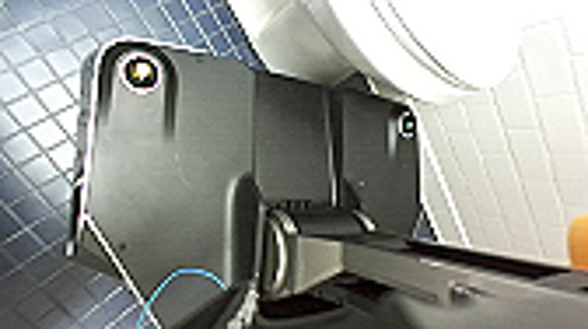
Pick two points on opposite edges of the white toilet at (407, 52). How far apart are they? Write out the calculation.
Real span ≈ 54.6 cm
Edges: (257, 52), (516, 52)
Span in pixels = 516 - 257 = 259 px
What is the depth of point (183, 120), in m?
0.452
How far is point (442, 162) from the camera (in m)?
1.011
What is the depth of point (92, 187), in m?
0.387
